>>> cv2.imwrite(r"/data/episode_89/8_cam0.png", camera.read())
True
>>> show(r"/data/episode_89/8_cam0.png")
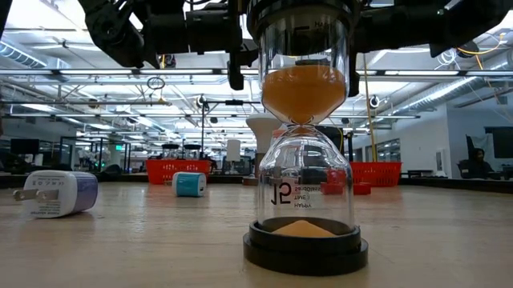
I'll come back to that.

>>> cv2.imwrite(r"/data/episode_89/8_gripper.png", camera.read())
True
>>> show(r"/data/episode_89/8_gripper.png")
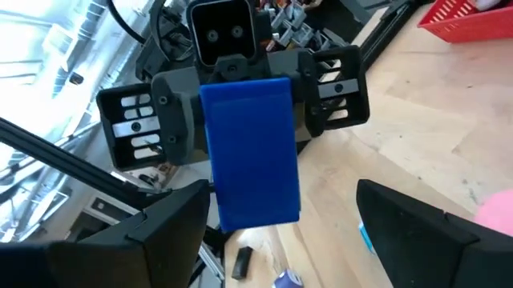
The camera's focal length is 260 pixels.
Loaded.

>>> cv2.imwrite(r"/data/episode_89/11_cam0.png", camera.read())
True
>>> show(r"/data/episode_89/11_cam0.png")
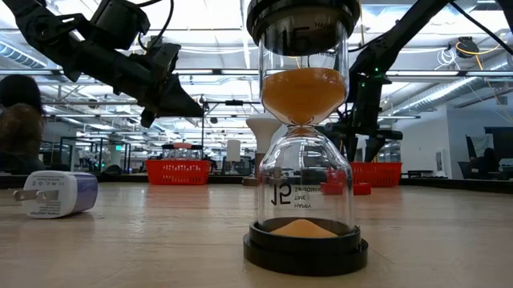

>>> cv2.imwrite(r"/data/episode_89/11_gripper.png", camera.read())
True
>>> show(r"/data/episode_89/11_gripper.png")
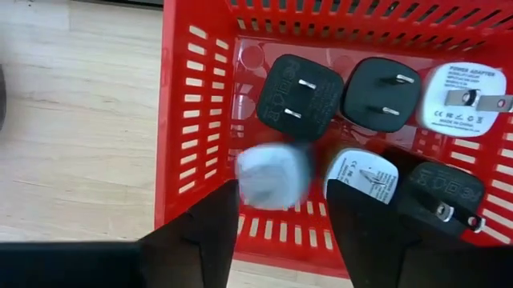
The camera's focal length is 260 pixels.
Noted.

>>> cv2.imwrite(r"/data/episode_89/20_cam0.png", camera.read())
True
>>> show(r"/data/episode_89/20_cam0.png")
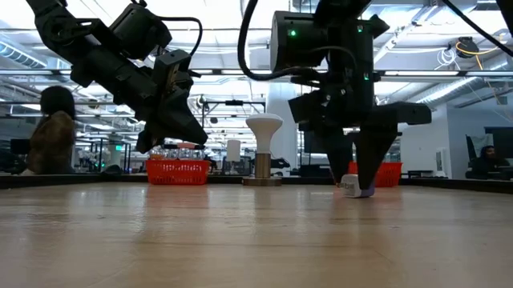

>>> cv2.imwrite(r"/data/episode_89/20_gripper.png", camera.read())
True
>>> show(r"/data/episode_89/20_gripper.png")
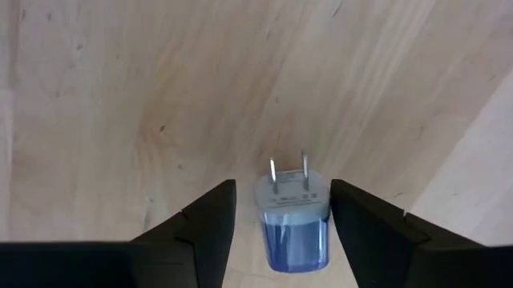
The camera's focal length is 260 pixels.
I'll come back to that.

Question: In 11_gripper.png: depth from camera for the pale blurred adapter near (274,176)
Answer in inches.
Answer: 4.3

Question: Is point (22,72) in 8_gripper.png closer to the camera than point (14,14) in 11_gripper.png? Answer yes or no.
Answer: no

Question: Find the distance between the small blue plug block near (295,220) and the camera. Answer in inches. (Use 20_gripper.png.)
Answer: 3.9

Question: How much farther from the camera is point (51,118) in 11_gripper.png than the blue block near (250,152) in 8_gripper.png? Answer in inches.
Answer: 2.5

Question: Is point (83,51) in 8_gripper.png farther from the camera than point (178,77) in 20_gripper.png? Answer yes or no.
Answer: yes

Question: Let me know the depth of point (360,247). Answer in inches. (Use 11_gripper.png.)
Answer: 3.1

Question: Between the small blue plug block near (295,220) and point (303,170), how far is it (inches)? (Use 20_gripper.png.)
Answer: 1.1

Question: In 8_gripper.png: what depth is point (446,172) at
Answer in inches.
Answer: 11.7

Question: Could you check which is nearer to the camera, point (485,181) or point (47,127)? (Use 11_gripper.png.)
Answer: point (485,181)

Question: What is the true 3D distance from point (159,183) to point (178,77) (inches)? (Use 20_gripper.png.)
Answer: 2.0

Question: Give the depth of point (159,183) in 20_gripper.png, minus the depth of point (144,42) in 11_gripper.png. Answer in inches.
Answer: -1.3

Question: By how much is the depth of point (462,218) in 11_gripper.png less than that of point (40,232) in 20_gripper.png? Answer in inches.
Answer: 0.9

